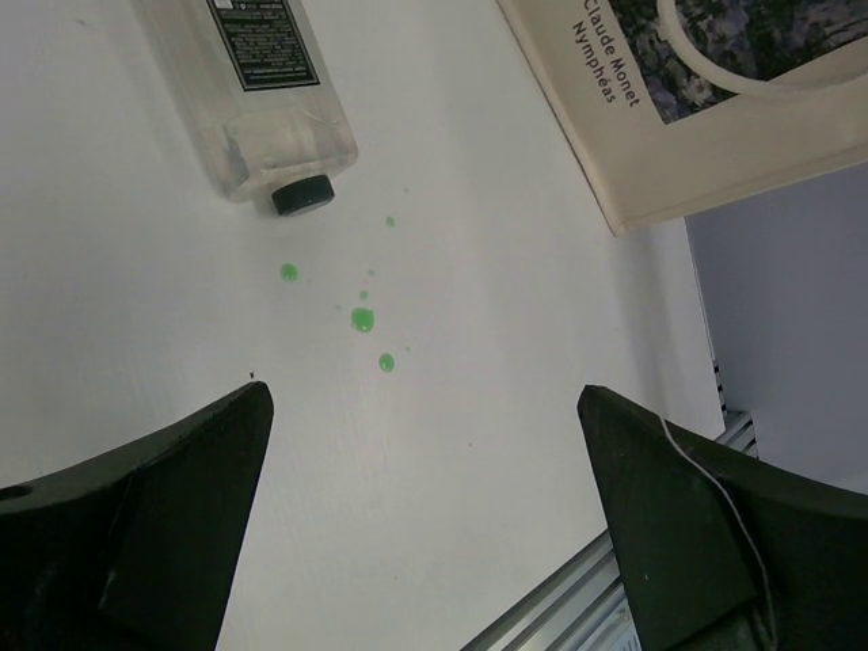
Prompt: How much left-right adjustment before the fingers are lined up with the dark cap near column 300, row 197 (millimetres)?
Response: 78 millimetres to the left

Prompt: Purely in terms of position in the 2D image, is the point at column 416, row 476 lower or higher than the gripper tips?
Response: lower

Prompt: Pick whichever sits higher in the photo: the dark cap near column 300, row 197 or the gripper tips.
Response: the dark cap near column 300, row 197

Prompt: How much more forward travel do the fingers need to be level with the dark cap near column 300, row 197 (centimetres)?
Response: 17.3 centimetres

